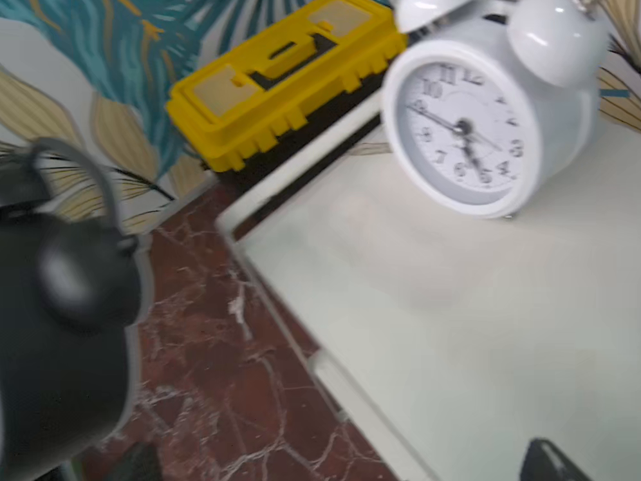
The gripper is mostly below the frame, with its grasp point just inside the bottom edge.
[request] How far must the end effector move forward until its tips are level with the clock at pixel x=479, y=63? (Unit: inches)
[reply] roughly 4.1 in
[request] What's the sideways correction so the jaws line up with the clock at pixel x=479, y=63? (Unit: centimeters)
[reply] right by 5.1 cm
